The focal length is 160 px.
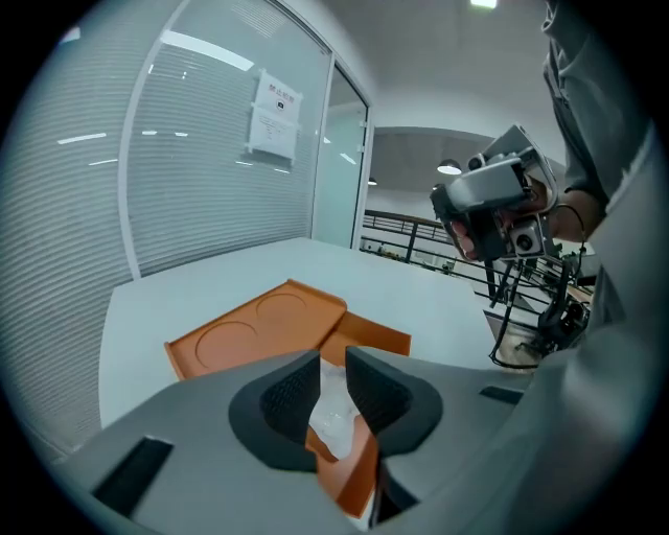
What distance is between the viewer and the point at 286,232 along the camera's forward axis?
1031mm

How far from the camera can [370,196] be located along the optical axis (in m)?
5.445

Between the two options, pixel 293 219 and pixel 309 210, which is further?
pixel 309 210

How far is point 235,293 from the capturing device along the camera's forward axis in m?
0.387

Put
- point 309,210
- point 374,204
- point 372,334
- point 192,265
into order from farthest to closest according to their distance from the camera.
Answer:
point 374,204 → point 309,210 → point 192,265 → point 372,334

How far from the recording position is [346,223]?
188.0cm

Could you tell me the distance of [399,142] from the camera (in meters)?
3.693

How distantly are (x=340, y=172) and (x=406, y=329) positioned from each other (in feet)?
5.160

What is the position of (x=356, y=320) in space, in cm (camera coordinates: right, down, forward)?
(3.9, 9.3, 26.9)

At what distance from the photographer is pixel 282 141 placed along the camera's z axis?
0.743 metres

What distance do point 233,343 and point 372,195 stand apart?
19.965ft

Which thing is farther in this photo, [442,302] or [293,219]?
[293,219]

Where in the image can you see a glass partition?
(208, 157)

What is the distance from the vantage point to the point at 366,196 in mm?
1960

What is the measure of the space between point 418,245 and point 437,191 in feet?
14.962

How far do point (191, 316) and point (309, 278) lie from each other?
0.347m

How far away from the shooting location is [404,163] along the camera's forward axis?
13.389 ft

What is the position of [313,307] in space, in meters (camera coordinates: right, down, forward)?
(-0.038, 0.070, 0.268)
